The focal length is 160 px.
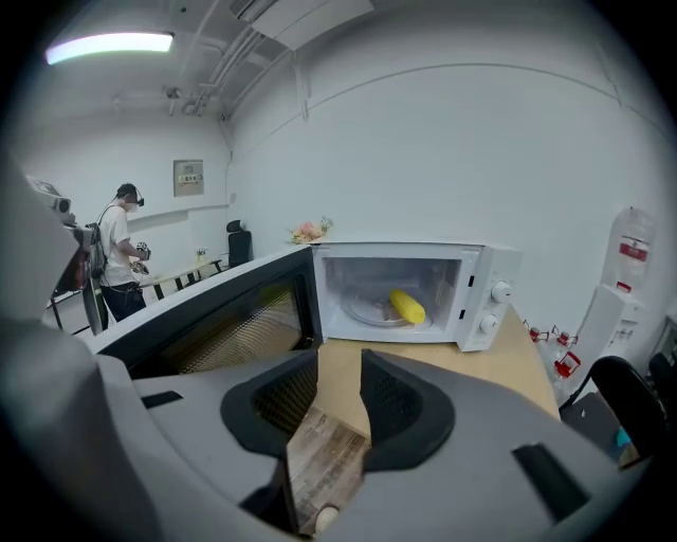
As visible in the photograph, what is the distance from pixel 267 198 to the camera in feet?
5.587

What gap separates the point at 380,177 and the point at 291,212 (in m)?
0.952

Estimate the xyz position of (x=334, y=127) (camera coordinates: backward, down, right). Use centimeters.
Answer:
(-103.0, -115.9, -3.8)

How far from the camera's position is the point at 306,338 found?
312 millimetres

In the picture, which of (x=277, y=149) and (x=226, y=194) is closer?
(x=277, y=149)

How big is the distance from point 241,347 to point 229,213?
2.917 m

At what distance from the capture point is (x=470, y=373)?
246 millimetres

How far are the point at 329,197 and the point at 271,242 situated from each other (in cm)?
102.9

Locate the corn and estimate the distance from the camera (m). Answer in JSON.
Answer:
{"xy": [407, 306], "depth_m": 0.341}

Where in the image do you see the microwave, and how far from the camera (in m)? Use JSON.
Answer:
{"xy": [481, 285], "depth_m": 0.246}

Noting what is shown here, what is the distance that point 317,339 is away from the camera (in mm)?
339

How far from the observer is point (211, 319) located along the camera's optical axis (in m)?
0.119

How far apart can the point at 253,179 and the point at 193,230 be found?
1238 millimetres

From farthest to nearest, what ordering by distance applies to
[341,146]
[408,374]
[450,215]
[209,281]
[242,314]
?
[341,146]
[450,215]
[242,314]
[209,281]
[408,374]

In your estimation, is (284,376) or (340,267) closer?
(284,376)

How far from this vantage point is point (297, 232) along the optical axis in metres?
0.597

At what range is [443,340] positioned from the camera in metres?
0.322

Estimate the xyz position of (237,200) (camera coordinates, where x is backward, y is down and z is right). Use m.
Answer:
(-2.081, -1.084, -1.555)

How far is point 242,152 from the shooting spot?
1.785 meters
